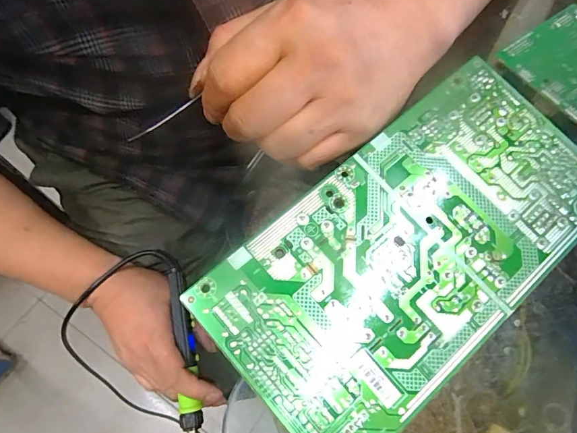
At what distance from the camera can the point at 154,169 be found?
0.453 metres

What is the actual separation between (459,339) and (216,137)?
12.15 inches

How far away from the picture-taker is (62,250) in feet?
1.300

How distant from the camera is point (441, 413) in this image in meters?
0.187

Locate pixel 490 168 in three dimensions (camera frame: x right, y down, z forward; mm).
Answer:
(110, -26, 213)

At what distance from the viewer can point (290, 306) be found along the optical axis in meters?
0.188

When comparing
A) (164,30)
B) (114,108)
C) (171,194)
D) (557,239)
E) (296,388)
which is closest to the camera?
(296,388)

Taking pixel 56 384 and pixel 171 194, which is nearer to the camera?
pixel 171 194

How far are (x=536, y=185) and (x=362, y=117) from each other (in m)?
0.101

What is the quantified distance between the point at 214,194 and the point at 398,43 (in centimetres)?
30.5

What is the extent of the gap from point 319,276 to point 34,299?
1.109m

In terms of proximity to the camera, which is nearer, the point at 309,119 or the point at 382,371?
the point at 382,371

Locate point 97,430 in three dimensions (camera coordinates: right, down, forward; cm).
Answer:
(-44.8, 50.6, 93.4)

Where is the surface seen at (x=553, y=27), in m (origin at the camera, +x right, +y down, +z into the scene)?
(0.174, -0.123, 0.260)

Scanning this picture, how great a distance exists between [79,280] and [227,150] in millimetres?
198

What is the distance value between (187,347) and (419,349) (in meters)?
0.262

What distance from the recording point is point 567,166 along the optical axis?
0.701ft

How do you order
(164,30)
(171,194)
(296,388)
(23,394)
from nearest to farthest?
(296,388)
(164,30)
(171,194)
(23,394)

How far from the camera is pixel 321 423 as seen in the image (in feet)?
0.561

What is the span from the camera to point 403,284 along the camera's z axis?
192 mm

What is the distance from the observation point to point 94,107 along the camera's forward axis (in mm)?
351

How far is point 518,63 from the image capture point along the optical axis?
24.7 centimetres

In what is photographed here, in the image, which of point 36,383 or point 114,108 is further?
point 36,383
